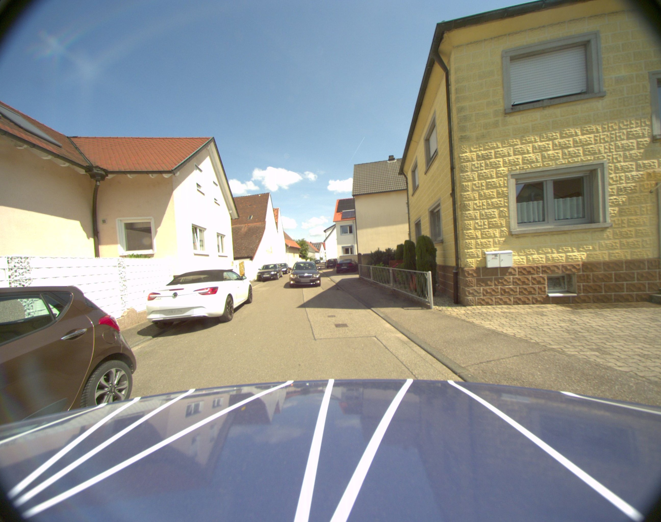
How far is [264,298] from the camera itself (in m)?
10.7

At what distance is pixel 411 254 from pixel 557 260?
514 cm

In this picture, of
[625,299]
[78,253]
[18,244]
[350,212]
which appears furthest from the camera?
[350,212]

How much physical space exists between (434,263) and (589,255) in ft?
10.9

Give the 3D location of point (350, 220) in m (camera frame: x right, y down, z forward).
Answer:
(2.54, -5.74, 31.26)

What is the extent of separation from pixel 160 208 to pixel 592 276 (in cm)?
1314

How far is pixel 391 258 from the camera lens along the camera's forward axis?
14.3 m

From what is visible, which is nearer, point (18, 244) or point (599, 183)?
point (599, 183)

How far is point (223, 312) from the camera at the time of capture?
19.9ft

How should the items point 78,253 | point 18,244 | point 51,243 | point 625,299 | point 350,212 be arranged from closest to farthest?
point 625,299 → point 18,244 → point 51,243 → point 78,253 → point 350,212

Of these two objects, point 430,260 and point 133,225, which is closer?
point 430,260

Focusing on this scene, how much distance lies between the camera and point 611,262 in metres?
5.11

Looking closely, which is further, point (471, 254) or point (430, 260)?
point (430, 260)

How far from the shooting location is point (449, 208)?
6.64 meters

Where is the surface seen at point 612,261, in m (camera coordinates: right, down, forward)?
(6.17, -0.04, 5.10)

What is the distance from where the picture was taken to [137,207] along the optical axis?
877cm

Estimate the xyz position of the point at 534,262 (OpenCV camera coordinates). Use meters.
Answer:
(4.73, -0.04, 5.42)

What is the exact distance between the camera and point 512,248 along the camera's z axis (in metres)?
5.50

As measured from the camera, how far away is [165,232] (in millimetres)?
8917

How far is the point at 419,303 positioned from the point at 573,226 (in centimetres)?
390

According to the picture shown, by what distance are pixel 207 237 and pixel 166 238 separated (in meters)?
3.26

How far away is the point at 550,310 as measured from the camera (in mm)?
5349

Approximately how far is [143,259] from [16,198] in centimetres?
316
